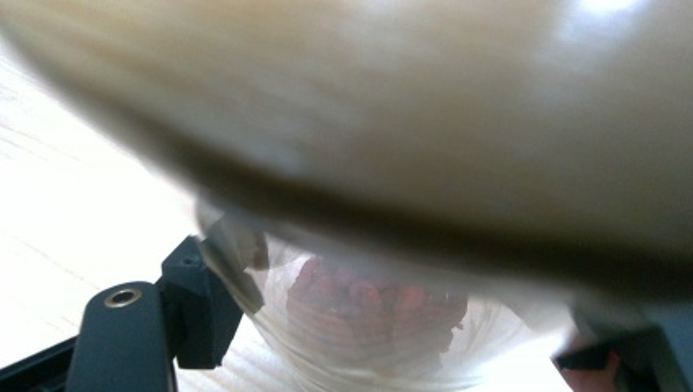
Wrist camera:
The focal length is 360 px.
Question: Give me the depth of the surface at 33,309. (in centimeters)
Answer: 15.7 centimeters, roughly.

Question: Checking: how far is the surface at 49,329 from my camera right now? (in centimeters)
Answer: Close to 15.3 centimeters.

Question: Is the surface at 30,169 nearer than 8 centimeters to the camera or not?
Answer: No

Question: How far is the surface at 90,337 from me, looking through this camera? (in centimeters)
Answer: Around 5.6 centimeters.

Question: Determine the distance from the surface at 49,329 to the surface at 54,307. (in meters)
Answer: The distance is about 0.009 meters.

